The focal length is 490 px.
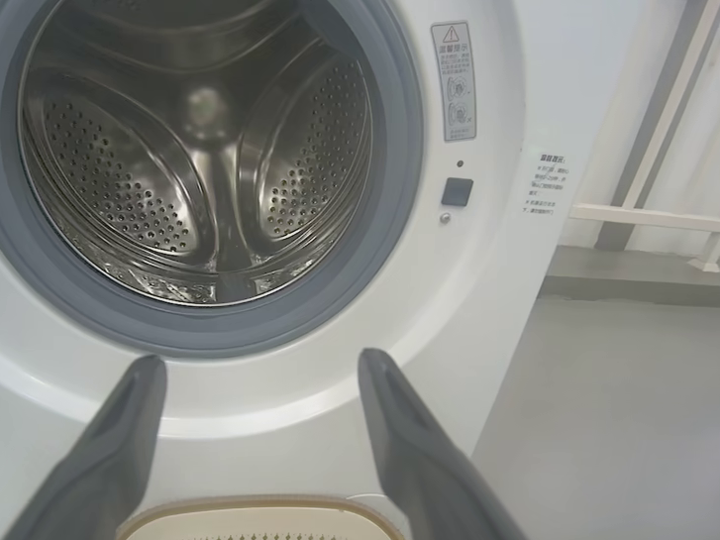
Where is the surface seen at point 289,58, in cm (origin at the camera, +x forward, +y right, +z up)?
(66.9, -9.5, 28.2)

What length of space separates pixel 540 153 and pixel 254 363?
11.51 inches

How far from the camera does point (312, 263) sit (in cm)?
44.0

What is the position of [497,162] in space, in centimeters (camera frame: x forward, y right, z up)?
(41.5, 10.7, 8.3)

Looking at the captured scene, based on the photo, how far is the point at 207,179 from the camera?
0.696 metres

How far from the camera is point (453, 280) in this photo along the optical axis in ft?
1.475

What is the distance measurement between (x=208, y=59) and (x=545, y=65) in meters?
0.438

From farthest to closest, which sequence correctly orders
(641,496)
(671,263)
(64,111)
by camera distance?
1. (671,263)
2. (641,496)
3. (64,111)

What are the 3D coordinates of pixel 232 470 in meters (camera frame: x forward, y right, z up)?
(0.459, -0.126, -0.201)

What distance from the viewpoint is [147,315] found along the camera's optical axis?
403 millimetres

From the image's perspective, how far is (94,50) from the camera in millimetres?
593

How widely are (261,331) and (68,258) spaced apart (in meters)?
0.177

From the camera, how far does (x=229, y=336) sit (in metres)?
0.420

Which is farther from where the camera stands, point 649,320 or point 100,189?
point 649,320

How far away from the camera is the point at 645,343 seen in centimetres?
133.7

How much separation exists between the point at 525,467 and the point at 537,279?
50.1cm

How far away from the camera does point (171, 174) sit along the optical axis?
0.678 m

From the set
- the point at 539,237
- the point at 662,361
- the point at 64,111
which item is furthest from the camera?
the point at 662,361

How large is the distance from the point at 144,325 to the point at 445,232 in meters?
0.270

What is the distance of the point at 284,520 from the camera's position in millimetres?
491

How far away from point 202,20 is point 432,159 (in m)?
0.400

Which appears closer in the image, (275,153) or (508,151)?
(508,151)

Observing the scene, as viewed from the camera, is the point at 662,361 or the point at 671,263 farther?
the point at 671,263
